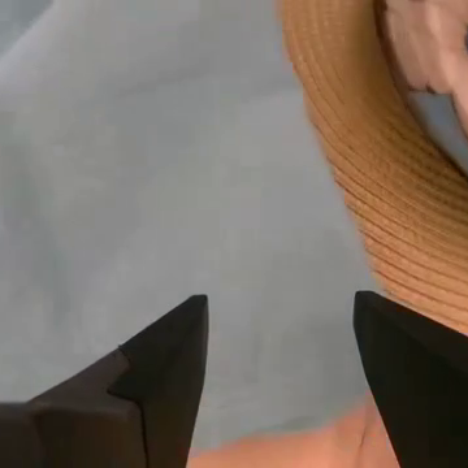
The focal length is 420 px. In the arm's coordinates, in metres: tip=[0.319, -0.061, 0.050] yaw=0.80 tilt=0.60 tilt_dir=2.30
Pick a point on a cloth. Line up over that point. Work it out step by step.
Cloth: pixel (77, 173)
Where the gripper would land: (263, 323)
Error right in the picture ≈ -0.078 m
Error up in the picture ≈ 0.061 m
Picture right, in the arm's axes = (cos(yaw), sin(yaw)) = (cos(0.80), sin(0.80)) = (0.697, 0.717)
Picture up, in the arm's axes = (-sin(yaw), cos(yaw)) = (-0.717, 0.697)
Move = error right * picture right + error up * picture up = -0.078 * (0.697, 0.717) + 0.061 * (-0.717, 0.697) = (-0.098, -0.013) m
Target = tip + move = (0.319, -0.061) + (-0.098, -0.013) = (0.221, -0.074) m
Length of the move = sqrt((-0.098)^2 + (-0.013)^2) = 0.099 m
Already lined up (within 0.02 m)? 0.099 >= 0.02, so no
